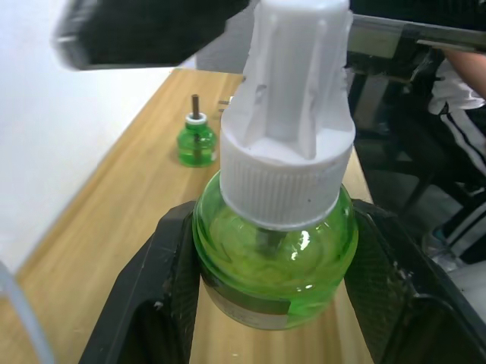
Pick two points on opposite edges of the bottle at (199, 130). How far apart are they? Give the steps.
Physical size ≈ 3.4 cm
Opposite edges: (181, 130), (213, 130)
Apparent size = 213 - 181 = 32 px
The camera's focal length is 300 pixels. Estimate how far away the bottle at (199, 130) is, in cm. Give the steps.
Distance from the camera = focal length * physical size / apparent size = 300 * 3.4 / 32 = 31.9 cm
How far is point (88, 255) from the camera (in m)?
0.237
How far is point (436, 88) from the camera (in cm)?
92.7
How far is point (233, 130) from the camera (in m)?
0.059
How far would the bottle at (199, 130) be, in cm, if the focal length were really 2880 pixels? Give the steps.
Distance from the camera = focal length * physical size / apparent size = 2880 * 3.4 / 32 = 306.0 cm
